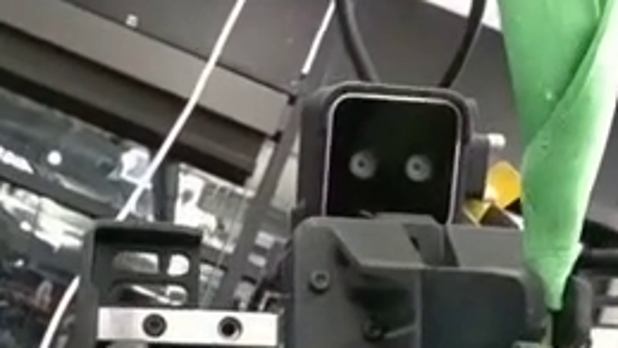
### whats closer to the camera the surface at (585,139) or the surface at (289,144)
That's the surface at (585,139).

### whats closer to the camera the surface at (139,36) or the surface at (499,346)
That's the surface at (499,346).

### Tell me the distance from the camera to the surface at (15,144). (Unit: metres)
Maybe 3.40 meters.

